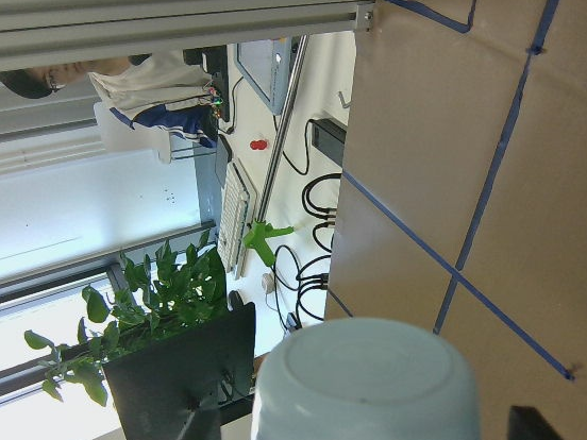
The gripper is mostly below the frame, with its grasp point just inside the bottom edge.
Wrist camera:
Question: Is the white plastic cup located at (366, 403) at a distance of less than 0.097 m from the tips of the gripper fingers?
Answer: Yes

